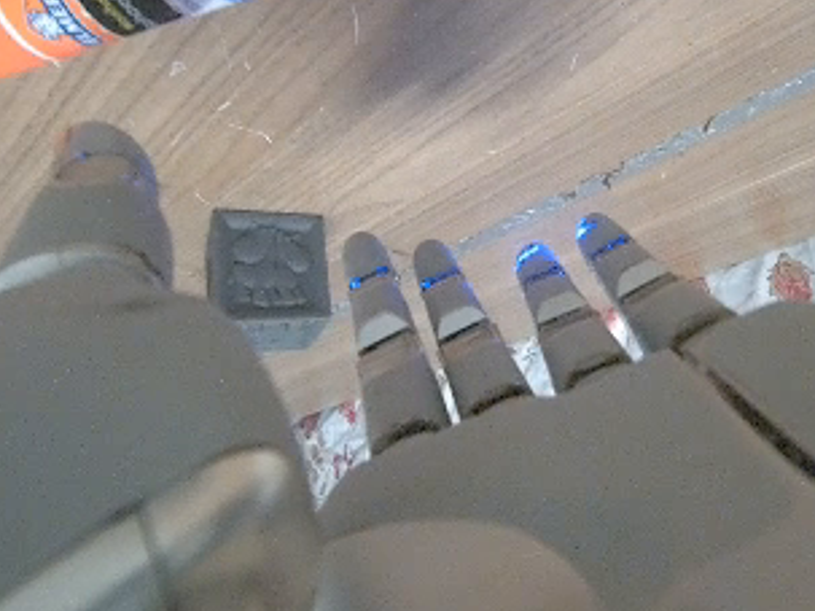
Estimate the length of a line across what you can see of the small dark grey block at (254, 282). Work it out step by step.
Real size ~ 5.4 cm
Opposite edges: (208, 282), (326, 282)
Size in pixels = 326 - 208 = 118 px
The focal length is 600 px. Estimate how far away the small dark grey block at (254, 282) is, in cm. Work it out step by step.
Distance from the camera = focal length * real size / size in pixels = 600 * 5.4 / 118 = 27.5 cm
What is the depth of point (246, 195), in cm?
28.7
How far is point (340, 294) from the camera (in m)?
0.43
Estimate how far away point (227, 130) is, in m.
0.24
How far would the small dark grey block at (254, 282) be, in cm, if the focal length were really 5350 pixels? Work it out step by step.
Distance from the camera = focal length * real size / size in pixels = 5350 * 5.4 / 118 = 244.8 cm
